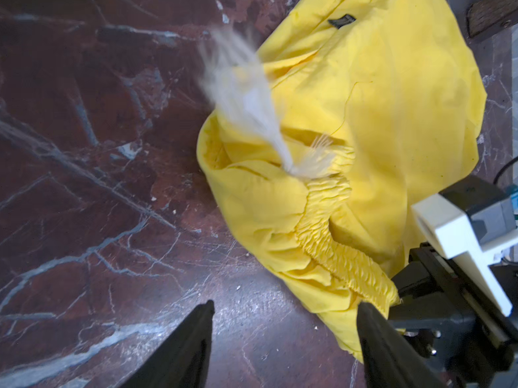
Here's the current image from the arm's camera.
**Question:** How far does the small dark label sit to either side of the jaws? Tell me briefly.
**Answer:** Probably 6.1 cm right.

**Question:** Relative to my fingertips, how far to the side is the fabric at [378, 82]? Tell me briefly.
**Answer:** From here, 10.4 cm right.

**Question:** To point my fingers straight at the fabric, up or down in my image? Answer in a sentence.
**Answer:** It's up.

